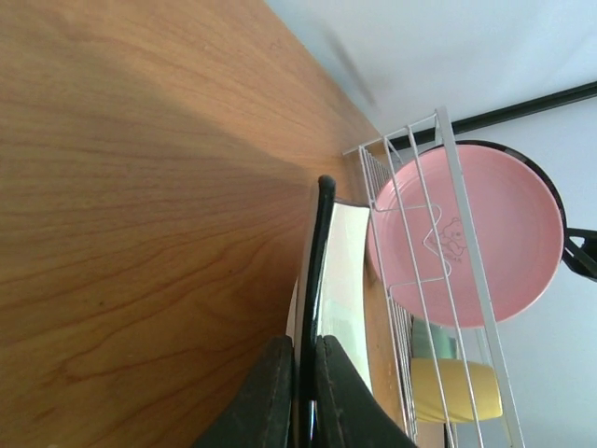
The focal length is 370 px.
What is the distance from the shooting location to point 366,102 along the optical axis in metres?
0.632

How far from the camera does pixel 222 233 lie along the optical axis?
0.161m

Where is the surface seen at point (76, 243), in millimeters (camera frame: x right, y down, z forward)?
(-58, 5, 96)

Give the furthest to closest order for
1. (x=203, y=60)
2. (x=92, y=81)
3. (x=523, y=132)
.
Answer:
(x=523, y=132) → (x=203, y=60) → (x=92, y=81)

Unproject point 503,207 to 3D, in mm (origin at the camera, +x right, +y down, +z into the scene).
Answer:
(227, -19, 396)

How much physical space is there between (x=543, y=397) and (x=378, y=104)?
33.49 inches

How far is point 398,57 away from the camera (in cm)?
47.9

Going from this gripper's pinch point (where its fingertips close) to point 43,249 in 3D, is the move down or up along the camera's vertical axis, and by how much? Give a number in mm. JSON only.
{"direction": "up", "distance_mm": 29}

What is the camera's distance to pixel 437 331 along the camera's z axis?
22.14 inches

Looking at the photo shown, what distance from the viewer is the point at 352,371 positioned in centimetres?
7.2

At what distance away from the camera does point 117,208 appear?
111 mm

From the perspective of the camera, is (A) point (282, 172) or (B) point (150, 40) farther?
(A) point (282, 172)

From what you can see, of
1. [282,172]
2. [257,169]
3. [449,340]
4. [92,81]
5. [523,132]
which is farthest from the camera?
[523,132]

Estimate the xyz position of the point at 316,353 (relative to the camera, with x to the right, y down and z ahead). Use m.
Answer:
(0.005, 0.029, 0.083)

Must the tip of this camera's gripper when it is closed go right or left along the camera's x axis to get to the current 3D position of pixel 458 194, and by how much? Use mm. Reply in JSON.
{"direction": "right", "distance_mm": 157}

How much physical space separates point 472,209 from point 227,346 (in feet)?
1.160

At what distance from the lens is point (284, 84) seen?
0.938ft

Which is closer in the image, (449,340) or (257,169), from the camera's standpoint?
(257,169)

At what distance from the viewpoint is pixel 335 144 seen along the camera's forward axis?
0.404 meters

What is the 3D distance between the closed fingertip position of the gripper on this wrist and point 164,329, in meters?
0.049

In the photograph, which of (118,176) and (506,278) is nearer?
(118,176)

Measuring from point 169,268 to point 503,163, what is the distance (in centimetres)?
37.9

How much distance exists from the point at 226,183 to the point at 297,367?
4.36 inches

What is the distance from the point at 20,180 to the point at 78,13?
6.1cm

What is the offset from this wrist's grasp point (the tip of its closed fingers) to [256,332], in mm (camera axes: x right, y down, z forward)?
(-19, 15, 75)

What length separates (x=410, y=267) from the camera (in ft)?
1.334

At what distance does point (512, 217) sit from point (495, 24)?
0.244 meters
